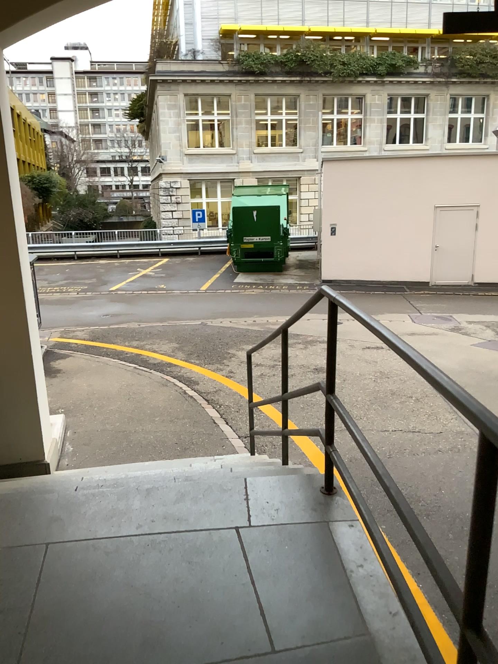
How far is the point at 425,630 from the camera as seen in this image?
4.90 feet

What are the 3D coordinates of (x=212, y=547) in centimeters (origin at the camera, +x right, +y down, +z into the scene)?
(-14, 87, 215)

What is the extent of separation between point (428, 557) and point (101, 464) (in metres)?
3.29

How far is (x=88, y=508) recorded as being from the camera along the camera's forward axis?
2.42m

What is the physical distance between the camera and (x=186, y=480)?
267 cm

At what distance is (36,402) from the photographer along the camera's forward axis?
14.0ft

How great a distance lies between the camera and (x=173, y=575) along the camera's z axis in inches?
78.3

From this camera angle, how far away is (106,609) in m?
1.84

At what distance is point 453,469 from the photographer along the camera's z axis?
4.60 metres

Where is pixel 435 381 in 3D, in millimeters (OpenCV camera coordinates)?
(396, 119, 1160)

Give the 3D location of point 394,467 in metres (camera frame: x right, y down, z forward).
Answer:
(1.21, 1.18, 4.57)

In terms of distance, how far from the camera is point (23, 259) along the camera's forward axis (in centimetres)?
412

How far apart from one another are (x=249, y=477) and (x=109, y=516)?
27.5 inches

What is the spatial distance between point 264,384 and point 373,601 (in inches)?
120

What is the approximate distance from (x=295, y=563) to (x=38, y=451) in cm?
291

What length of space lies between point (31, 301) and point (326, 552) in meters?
3.09

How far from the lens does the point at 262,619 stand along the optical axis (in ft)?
5.81
